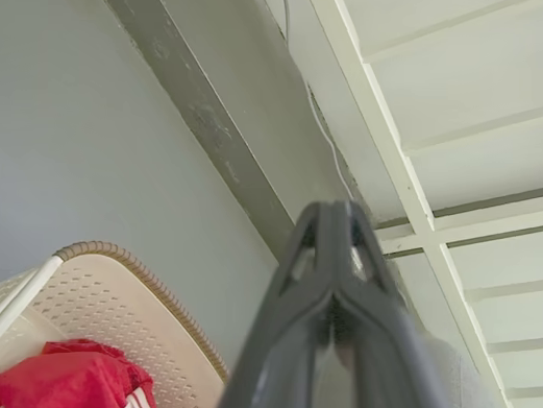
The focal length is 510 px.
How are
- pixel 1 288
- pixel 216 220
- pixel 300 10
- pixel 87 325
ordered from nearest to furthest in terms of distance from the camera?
pixel 1 288 < pixel 87 325 < pixel 216 220 < pixel 300 10

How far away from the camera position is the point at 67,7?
65.2 cm

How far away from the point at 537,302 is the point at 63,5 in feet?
3.524

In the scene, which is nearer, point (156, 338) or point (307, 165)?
point (156, 338)

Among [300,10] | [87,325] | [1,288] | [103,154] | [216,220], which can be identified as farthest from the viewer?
[300,10]

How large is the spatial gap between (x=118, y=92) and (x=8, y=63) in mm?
153

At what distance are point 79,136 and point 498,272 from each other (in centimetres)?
101.2

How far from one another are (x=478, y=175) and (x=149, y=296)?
85.7 centimetres

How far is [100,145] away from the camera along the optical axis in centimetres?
65.2

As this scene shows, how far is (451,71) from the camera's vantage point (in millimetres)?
964

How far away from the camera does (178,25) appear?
2.347 feet

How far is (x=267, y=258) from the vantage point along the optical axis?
0.916 m

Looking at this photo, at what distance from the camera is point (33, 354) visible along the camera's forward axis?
1.690 feet

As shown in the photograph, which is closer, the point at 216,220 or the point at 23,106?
the point at 23,106

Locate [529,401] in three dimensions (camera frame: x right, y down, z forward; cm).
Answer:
(65.1, 49.9, 123.8)

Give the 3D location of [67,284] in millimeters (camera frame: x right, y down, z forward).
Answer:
(-192, 75, 498)

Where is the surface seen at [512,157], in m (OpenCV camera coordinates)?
(0.518, -0.101, 1.052)

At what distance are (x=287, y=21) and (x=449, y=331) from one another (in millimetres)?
925

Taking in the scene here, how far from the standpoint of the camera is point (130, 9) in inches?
27.98

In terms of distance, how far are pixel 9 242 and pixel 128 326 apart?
144 millimetres

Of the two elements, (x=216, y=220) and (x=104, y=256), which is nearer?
(x=104, y=256)

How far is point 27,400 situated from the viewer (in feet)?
1.497

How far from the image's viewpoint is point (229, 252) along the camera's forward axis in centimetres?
83.3
